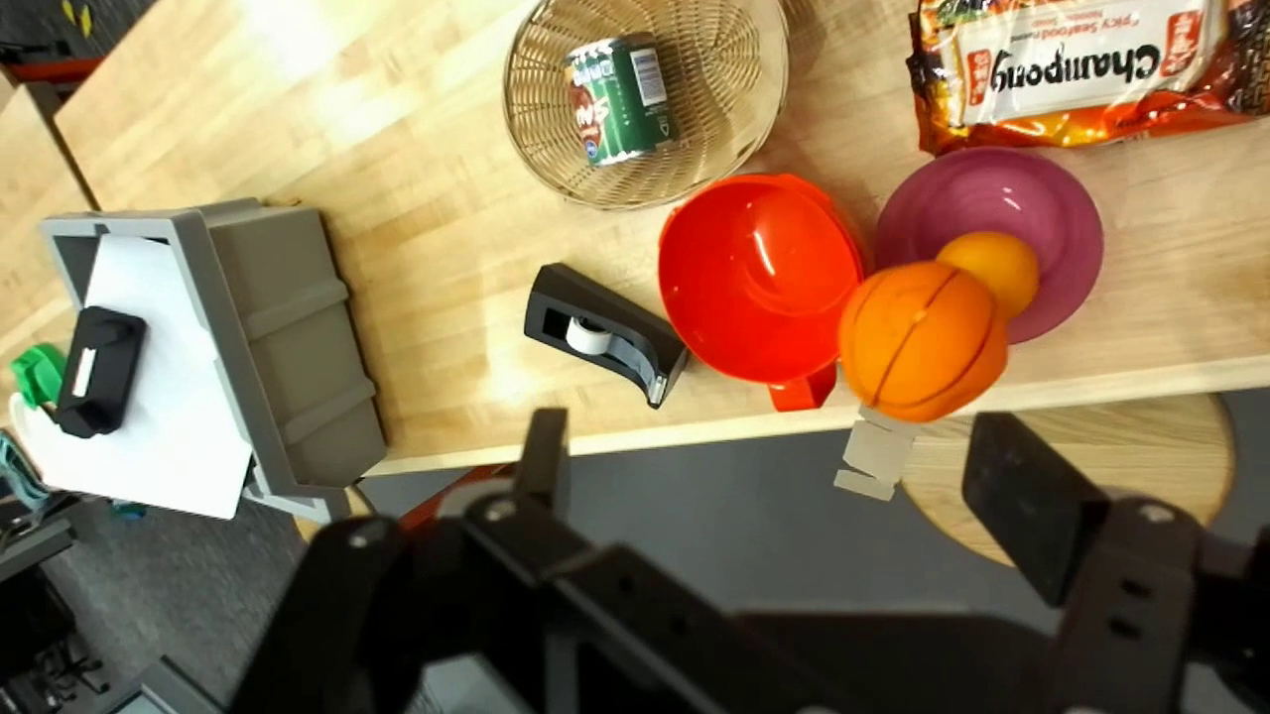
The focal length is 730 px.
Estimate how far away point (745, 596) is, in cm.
192.1
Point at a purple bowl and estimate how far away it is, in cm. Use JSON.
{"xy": [985, 189], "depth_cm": 43.9}
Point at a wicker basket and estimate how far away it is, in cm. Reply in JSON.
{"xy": [720, 36], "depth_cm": 48.8}
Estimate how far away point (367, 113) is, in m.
0.692
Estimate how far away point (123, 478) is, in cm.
83.9
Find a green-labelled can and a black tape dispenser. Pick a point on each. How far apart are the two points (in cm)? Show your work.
Green-labelled can: pixel (619, 97), depth ≈ 47.5 cm
Black tape dispenser: pixel (583, 320), depth ≈ 60.1 cm
Offset across the image ≈ 14.3 cm
Depth offset = 60.1 - 47.5 = 12.6 cm
Distance = √(offset across the image² + depth offset²) = √(14.3² + 12.6²) = 19.1 cm
